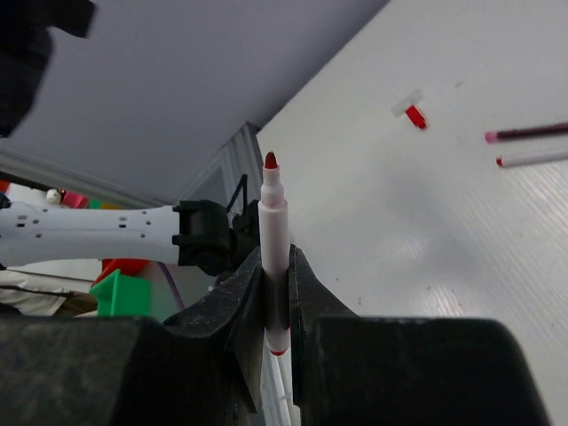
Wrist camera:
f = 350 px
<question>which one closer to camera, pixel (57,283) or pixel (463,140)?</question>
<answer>Pixel (463,140).</answer>
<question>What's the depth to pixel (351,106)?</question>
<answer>0.526 m.</answer>
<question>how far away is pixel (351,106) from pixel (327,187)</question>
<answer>0.132 m.</answer>
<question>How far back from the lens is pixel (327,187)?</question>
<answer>0.508 m.</answer>
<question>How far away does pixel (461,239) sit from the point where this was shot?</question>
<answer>0.353 m.</answer>
